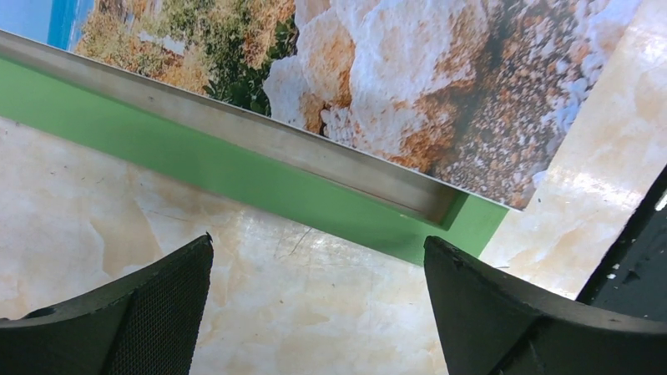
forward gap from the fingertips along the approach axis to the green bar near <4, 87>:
4.4 cm
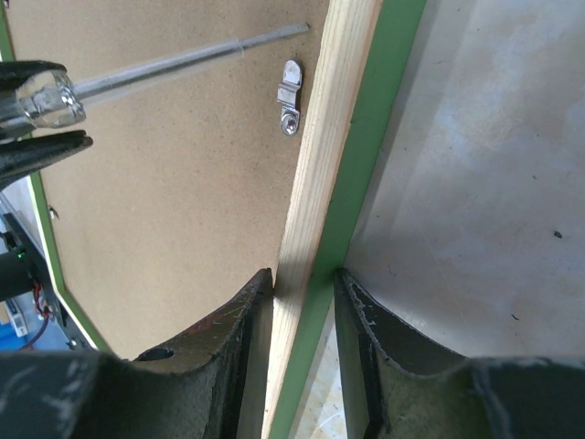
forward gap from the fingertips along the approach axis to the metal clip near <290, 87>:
3.3 cm
